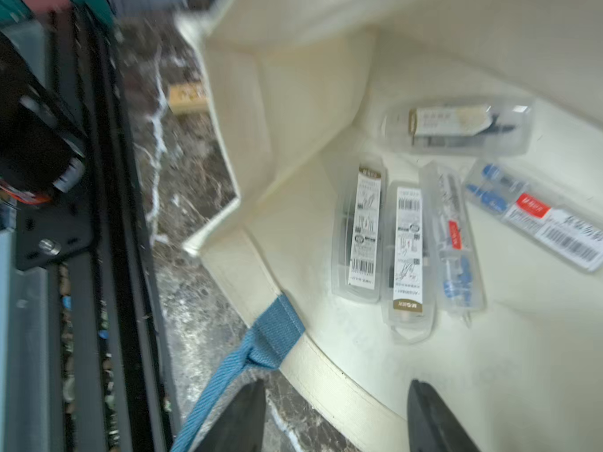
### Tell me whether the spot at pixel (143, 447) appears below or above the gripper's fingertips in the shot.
In the shot, the spot at pixel (143, 447) is below the gripper's fingertips.

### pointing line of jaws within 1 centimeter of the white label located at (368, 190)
nope

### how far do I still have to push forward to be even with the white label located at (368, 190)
Estimated 7.6 inches.

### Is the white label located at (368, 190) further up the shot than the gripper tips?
Yep.

